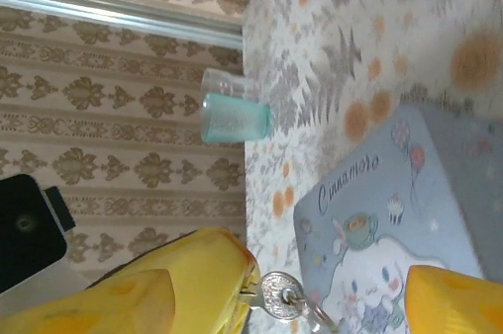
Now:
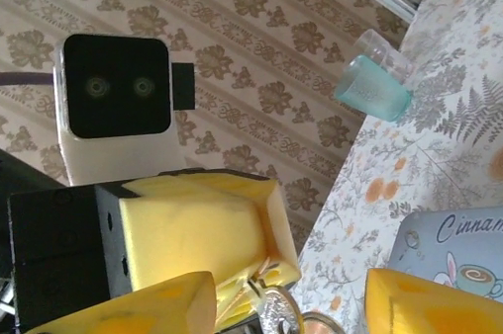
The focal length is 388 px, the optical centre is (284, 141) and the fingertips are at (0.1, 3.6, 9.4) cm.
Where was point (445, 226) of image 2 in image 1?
[321, 199]
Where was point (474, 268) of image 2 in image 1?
[353, 219]
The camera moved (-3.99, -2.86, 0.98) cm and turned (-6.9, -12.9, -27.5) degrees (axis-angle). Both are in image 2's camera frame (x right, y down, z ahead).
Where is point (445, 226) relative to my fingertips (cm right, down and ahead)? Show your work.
Match in image 1: (321, 199)
Lens distortion: small
Without the rotation = (321, 199) rotated by (6.9, 12.9, 27.5) degrees = (387, 187)
Disparity in x = 387 − 445 = -58 px
Pixels from centre = 387 − 284 = 103 px
Depth = (focal length × move right − pixels from centre × move ahead) / disparity = (388 × (-3.99) − 103 × 0.98) / (-58) = (-1548.12 − 100.94) / (-58) = -1649.06 / (-58) = 28.4 cm
Right of the camera = (x − centre x) × depth / focal length = (445 − 284) × 28.4 / 388 = 11.8 cm
Down from the camera = (y − centre y) × depth / focal length = (226 − 141) × 28.4 / 388 = 6.2 cm
From the fingertips = (right, down, depth) − fingertips = (11.8, 6.2, 28.4) − (0.1, 3.6, 9.4) = (11.7, 2.6, 19.0) cm
Between the fingers? no
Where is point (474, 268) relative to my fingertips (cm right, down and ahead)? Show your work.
Match in image 1: (353, 219)
Lens distortion: small
Without the rotation = (353, 219) rotated by (6.9, 12.9, 27.5) degrees = (407, 221)
Disparity in x = 407 − 474 = -67 px
Pixels from centre = 407 − 284 = 123 px
Depth = (focal length × move right − pixels from centre × move ahead) / disparity = (388 × (-3.99) − 123 × 0.98) / (-67) = (-1548.12 − 120.54) / (-67) = -1668.66 / (-67) = 24.9 cm
Right of the camera ≈ 12.4 cm
Down from the camera ≈ 8.2 cm
From the fingertips = (right, down, depth) − fingertips = (12.4, 8.2, 24.9) − (0.1, 3.6, 9.4) = (12.3, 4.6, 15.5) cm
Between the fingers? no
